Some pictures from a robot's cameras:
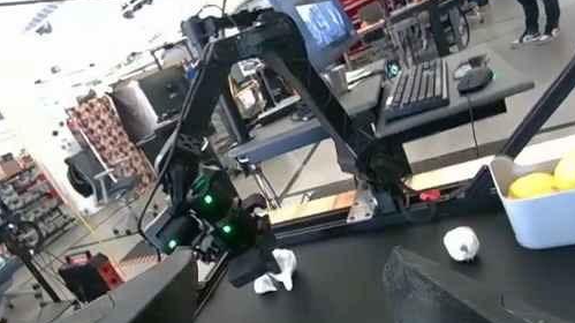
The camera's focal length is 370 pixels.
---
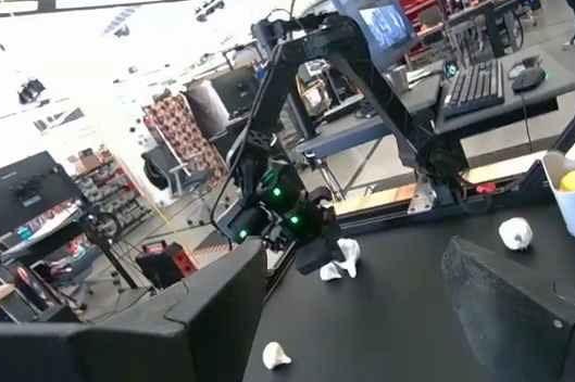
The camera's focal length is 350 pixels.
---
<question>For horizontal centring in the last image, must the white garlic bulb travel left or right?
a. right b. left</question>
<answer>b.</answer>
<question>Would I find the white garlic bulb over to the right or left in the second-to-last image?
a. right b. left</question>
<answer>a.</answer>
